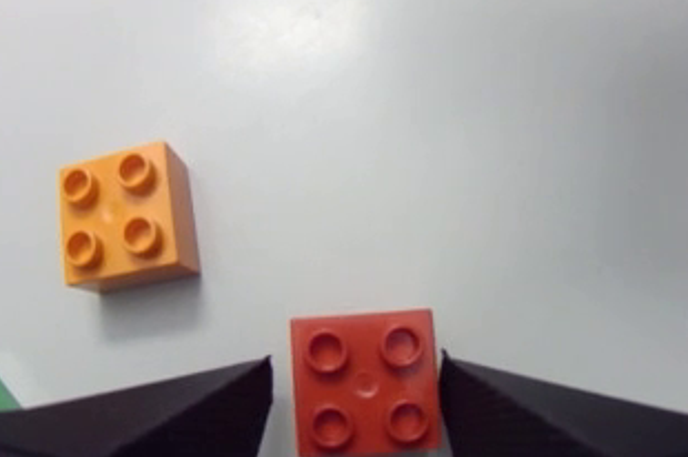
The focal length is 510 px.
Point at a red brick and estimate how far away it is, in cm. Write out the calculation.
Pixel: (369, 387)
Edges: (293, 389), (439, 380)
Size in the image = √((439 - 293)² + (389 - 380)²) = 146 px
Actual size ≈ 3.5 cm
Depth = focal length · actual size / size in the image = 510 · 3.5 / 146 = 12.2 cm
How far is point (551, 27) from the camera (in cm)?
14.7
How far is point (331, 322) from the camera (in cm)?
12.1
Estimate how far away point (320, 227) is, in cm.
13.2
